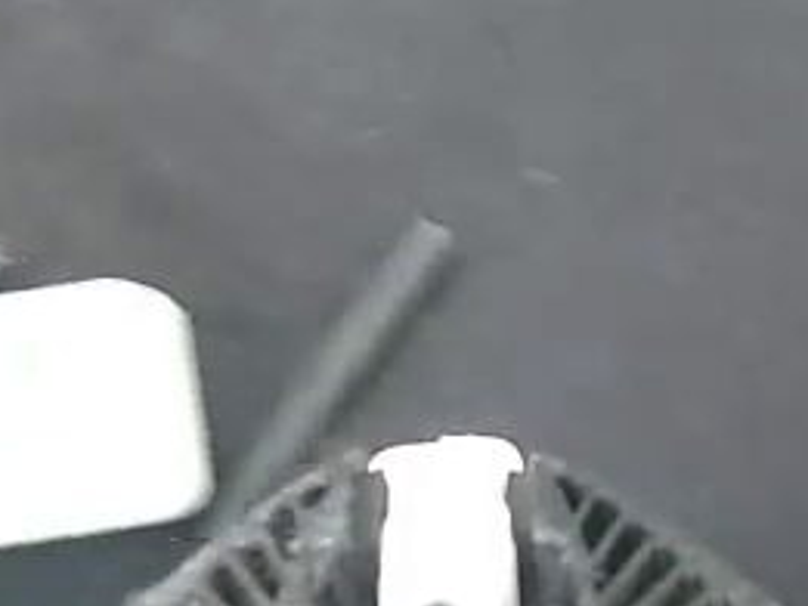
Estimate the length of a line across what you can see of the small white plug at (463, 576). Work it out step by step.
True size: about 1.2 cm
Edge pixels: (379, 581), (518, 573)
Size in pixels = sqrt((518 - 379)^2 + (581 - 573)^2) = 139 px
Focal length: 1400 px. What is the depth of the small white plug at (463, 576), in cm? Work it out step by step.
Depth = focal length * true size / size in pixels = 1400 * 1.2 / 139 = 12.1 cm
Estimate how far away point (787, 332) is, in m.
0.206
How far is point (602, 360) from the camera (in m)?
0.204
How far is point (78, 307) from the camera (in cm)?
17.6
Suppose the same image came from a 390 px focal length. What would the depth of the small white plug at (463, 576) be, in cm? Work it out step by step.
Depth = focal length * true size / size in pixels = 390 * 1.2 / 139 = 3.4 cm
